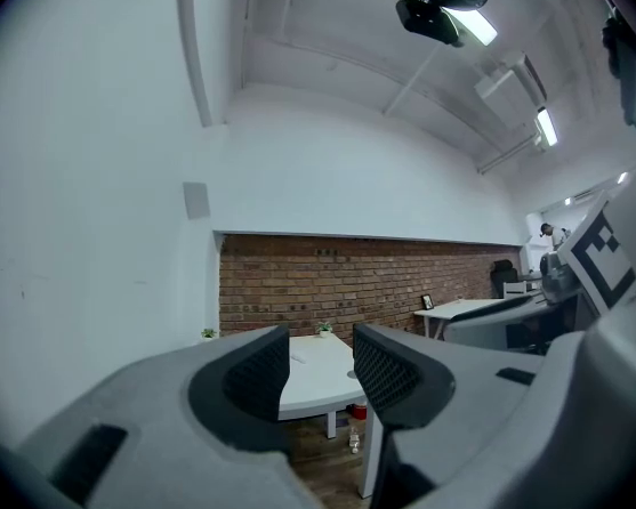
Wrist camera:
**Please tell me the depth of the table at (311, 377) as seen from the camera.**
20.6in

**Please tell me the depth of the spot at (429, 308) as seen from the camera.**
56.6in

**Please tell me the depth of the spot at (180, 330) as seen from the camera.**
30.8in

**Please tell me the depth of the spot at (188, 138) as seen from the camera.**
29.4in

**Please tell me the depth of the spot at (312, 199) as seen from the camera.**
47.5in

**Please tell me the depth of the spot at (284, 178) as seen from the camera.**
46.0in

